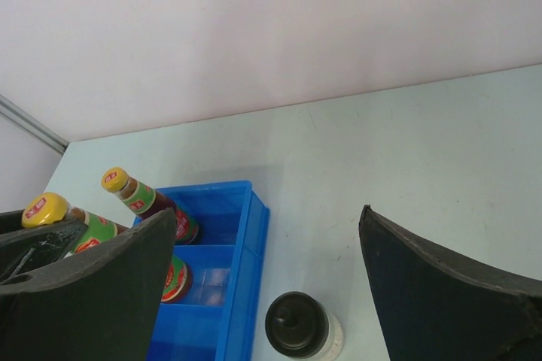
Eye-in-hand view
Could you say whether the tray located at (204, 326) or the black-lidded jar is closer to the end effector tips?
black-lidded jar

Measured only along the gripper's pointing direction, how far away from the fingertips is the yellow cap located at (47, 210), in metres?
0.057

Estimate the left/right move needed to align the gripper with the yellow cap located at (47, 210). (Unit: metres) Count right as positive.
-0.169

